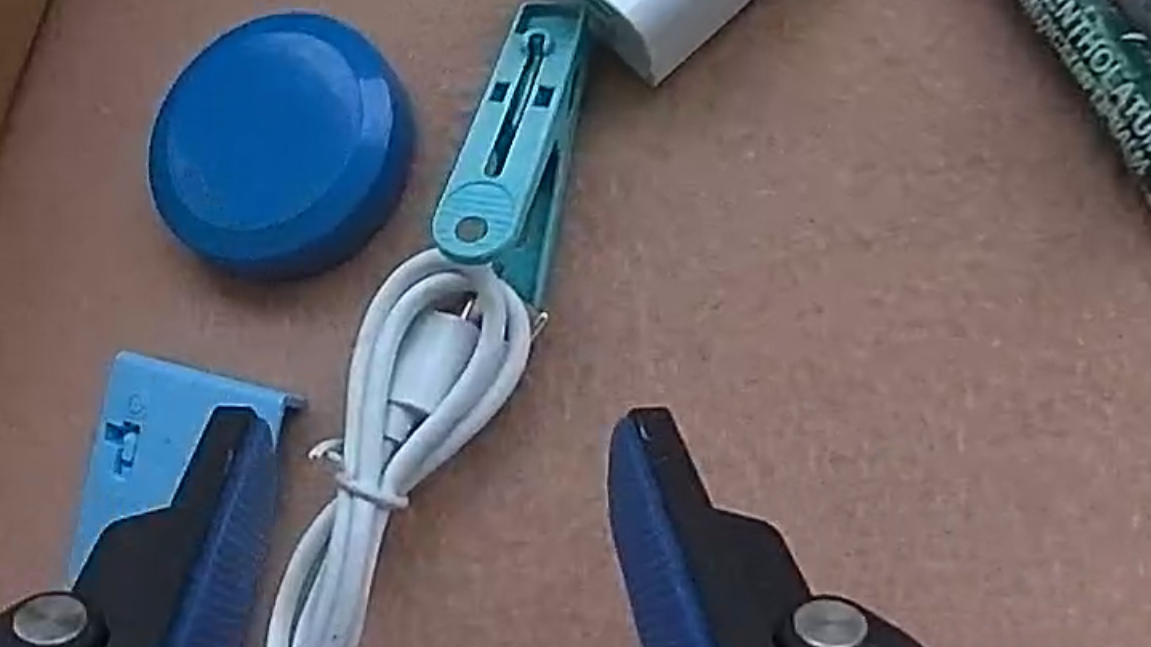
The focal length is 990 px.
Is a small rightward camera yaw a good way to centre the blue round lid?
no
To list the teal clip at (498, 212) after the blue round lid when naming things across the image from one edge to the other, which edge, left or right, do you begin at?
left
